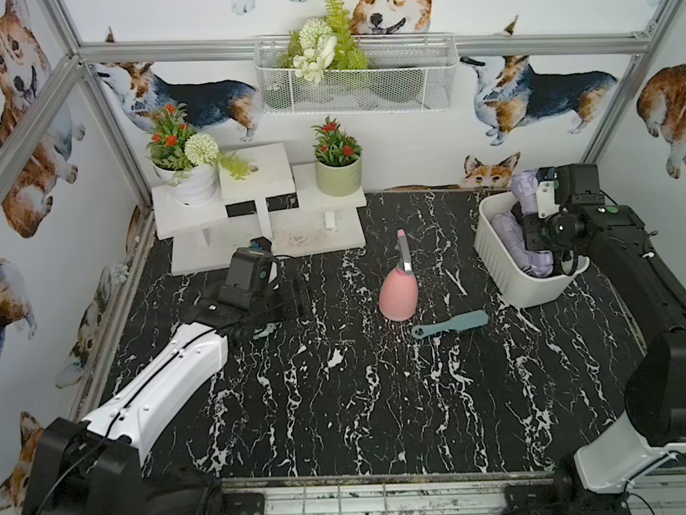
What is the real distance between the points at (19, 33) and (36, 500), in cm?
76.0
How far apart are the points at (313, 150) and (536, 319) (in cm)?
60.9
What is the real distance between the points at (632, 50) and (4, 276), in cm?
127.0
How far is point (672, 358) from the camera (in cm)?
45.2
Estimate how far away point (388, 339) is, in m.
0.97
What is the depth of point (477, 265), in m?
1.08
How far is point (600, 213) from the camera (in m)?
0.62
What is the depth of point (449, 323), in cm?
98.4
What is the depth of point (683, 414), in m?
0.47
